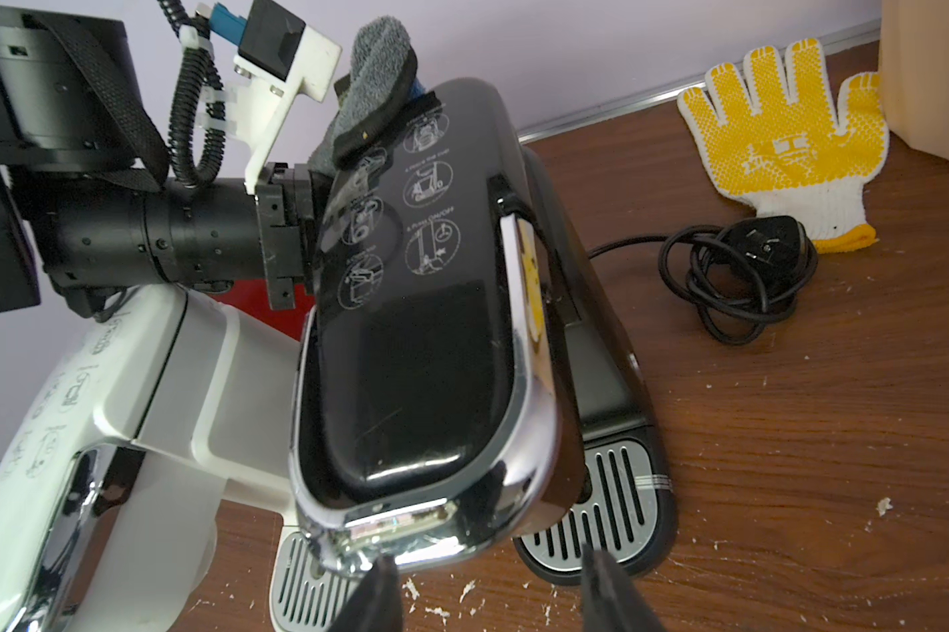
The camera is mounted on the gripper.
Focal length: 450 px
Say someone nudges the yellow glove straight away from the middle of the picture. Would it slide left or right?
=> Right.
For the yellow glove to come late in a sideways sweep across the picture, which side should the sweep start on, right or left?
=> Left.
